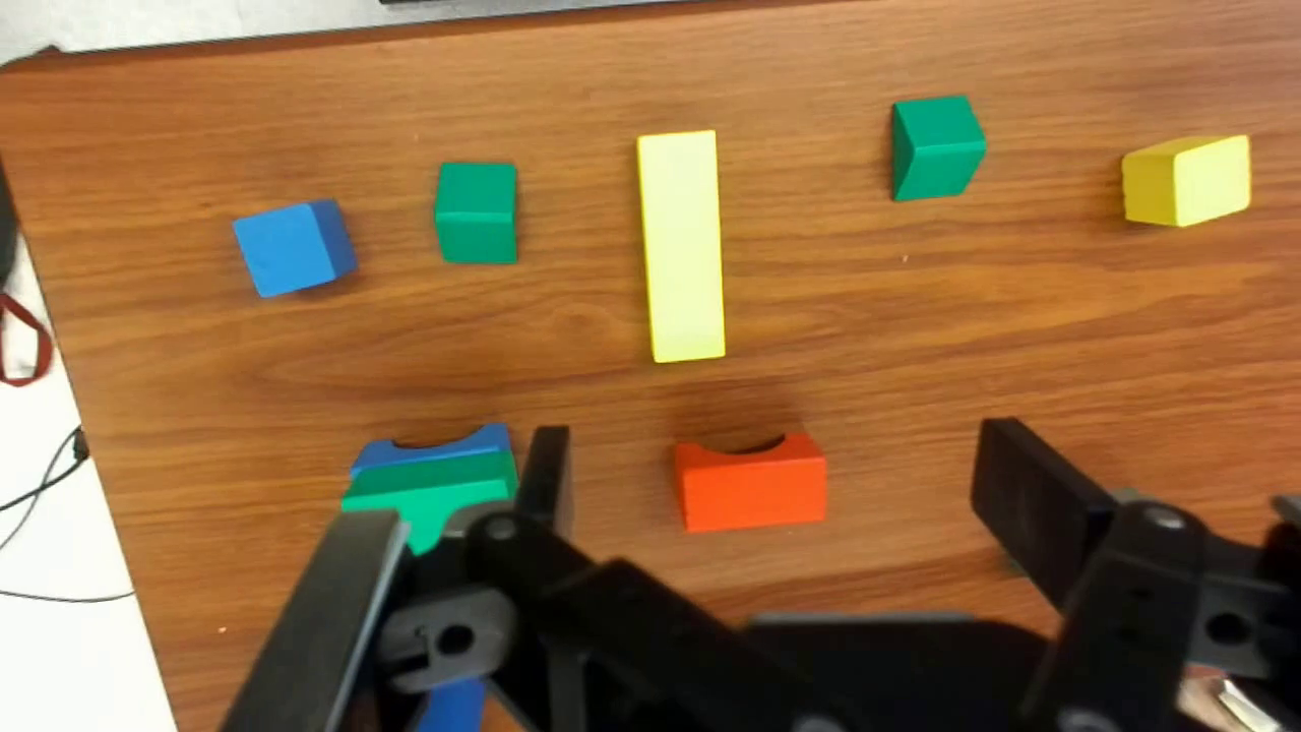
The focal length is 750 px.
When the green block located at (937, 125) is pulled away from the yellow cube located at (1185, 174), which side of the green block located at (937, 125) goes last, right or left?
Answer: Right.
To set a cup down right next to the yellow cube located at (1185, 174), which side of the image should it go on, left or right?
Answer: Right.
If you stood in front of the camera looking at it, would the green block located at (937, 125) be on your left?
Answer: Yes.
